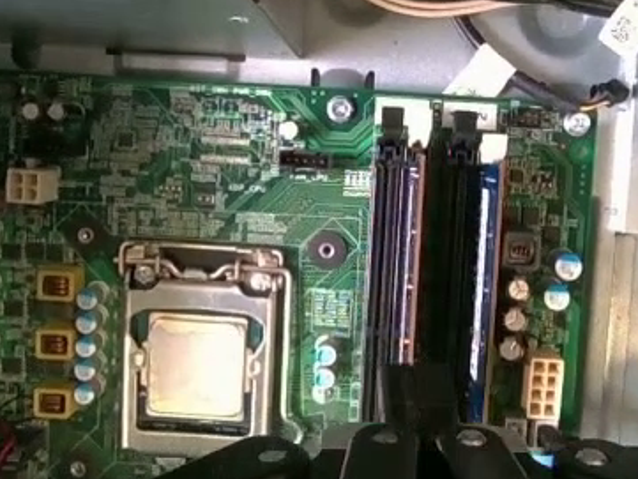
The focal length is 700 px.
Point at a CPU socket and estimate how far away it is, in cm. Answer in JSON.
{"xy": [205, 304], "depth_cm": 21.2}
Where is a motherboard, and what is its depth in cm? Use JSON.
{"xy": [122, 274], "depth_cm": 21.3}
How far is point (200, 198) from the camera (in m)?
0.216
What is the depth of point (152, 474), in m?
0.220
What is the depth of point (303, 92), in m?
0.214
